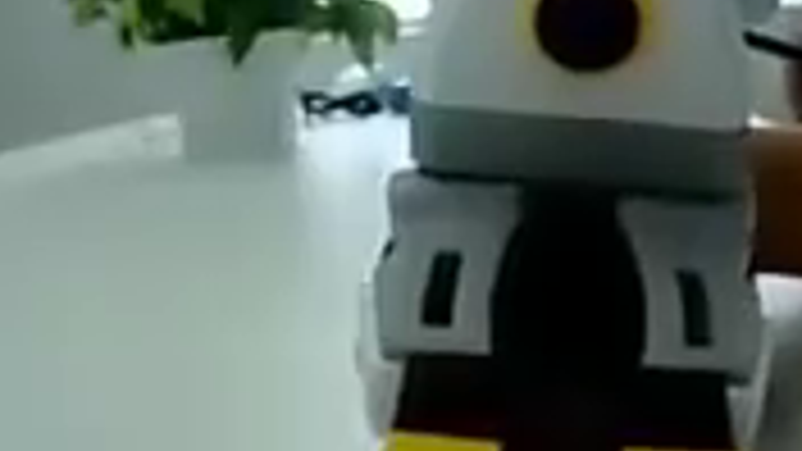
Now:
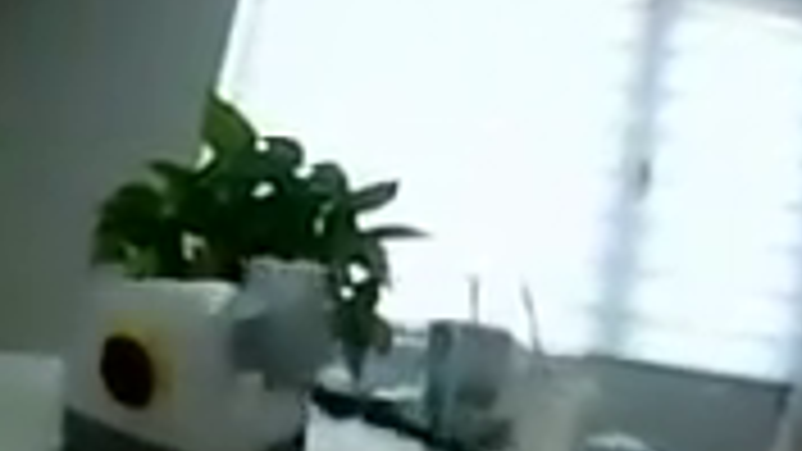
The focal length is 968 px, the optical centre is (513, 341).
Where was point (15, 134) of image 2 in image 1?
out of view
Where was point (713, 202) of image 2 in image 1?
out of view
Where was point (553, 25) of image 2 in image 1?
out of view
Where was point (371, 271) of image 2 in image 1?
out of view
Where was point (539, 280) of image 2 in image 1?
out of view
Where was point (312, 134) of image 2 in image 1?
out of view
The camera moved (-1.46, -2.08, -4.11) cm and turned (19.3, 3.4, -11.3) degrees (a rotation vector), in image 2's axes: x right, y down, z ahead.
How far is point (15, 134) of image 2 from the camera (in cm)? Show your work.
In image 1: out of view, so can't triangulate
Estimated depth ≈ 250.8 cm
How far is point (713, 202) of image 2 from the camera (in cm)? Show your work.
In image 1: out of view, so can't triangulate
Estimated depth ≈ 250.1 cm
